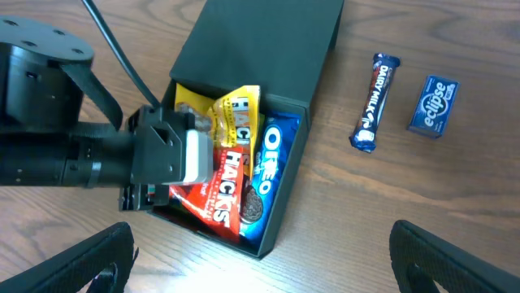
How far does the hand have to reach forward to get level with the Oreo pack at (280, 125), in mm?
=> 246 mm
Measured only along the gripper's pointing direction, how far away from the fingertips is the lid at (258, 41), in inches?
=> 12.1 in
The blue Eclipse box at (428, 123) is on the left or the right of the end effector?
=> right
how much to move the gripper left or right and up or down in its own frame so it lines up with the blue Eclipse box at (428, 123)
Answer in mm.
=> 216 mm to the right, 42 mm down
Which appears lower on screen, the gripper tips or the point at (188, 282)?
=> the point at (188, 282)
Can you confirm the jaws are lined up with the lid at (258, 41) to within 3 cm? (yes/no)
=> no
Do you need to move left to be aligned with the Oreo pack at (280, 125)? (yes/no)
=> no
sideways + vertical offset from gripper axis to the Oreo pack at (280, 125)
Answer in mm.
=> 28 mm to the right, 47 mm down
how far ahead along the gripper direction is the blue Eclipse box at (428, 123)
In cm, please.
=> 24.5 cm
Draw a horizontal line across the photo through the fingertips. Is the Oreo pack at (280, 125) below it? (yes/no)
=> no
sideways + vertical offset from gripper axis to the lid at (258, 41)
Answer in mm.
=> 1 mm to the left, 51 mm up
